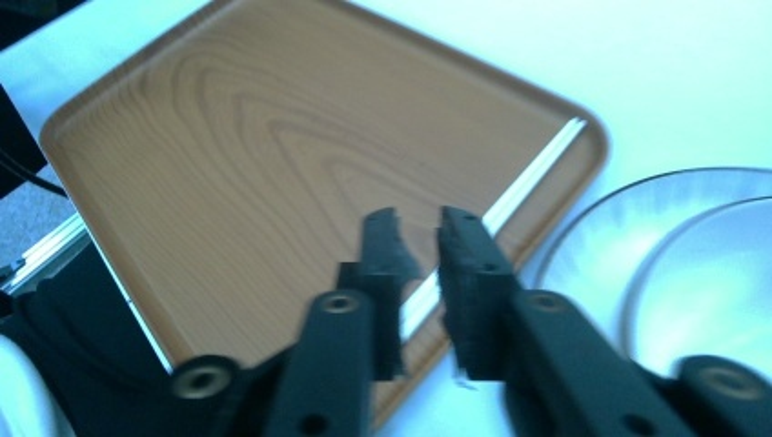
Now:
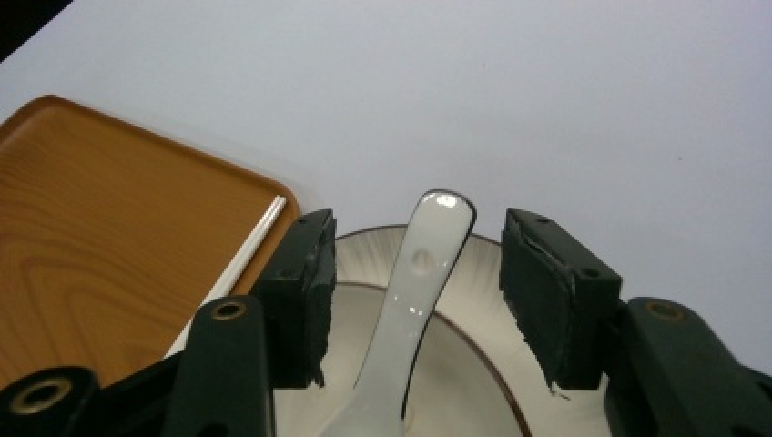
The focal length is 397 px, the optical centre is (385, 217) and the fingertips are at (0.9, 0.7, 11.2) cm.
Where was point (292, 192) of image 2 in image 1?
[601, 118]
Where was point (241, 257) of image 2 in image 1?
[535, 171]
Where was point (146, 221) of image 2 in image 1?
[411, 114]
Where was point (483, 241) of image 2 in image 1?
out of view
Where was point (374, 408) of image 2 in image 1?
out of view
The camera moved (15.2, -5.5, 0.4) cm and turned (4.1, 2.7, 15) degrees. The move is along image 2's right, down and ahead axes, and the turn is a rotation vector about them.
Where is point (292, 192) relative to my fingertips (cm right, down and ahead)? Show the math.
In image 1: (601, 118)
Lens distortion: small
With the camera's turn undone = (601, 118) rotated by (-4.1, -2.7, -15) degrees = (546, 102)
Disparity in x = 546 - 292 = 254 px
Pixels from centre = 546 - 385 = 161 px
Depth = (focal length × move right - pixels from centre × move ahead) / disparity = (397 × 15.2 - 161 × 0.4) / 254 = (6034.4 - 64.4) / 254 = 5970 / 254 = 23.5 cm
Right of the camera = (x - centre x) × depth / focal length = (292 - 385) × 23.5 / 397 = -5.5 cm
Down from the camera = (y - centre y) × depth / focal length = (192 - 217) × 23.5 / 397 = -1.5 cm
Offset = (right, down, depth) - fingertips = (-5.5, -1.5, 23.5) - (0.9, 0.7, 11.2) = (-6.4, -2.2, 12.3) cm
Would the fingertips close on that exact spot? no
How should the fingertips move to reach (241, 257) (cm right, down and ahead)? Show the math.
In image 1: (535, 171)
Lens distortion: small
With the camera's turn undone = (535, 171) rotated by (-4.1, -2.7, -15) degrees = (500, 166)
Disparity in x = 500 - 241 = 259 px
Pixels from centre = 500 - 385 = 115 px
Depth = (focal length × move right - pixels from centre × move ahead) / disparity = (397 × 15.2 - 115 × 0.4) / 259 = (6034.4 - 46) / 259 = 5988.4 / 259 = 23.1 cm
Right of the camera = (x - centre x) × depth / focal length = (241 - 385) × 23.1 / 397 = -8.4 cm
Down from the camera = (y - centre y) × depth / focal length = (257 - 217) × 23.1 / 397 = 2.3 cm
Offset = (right, down, depth) - fingertips = (-8.4, 2.3, 23.1) - (0.9, 0.7, 11.2) = (-9.3, 1.6, 11.9) cm
Would the fingertips close on that exact spot? no
